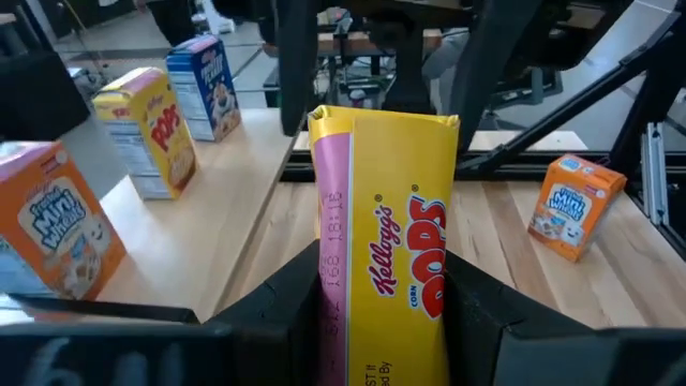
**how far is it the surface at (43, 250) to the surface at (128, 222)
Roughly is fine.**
12 centimeters.

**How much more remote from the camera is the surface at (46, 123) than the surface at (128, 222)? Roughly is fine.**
242 centimeters.

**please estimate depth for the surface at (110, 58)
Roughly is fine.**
435 centimeters.

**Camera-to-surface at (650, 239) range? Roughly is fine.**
49 centimeters.

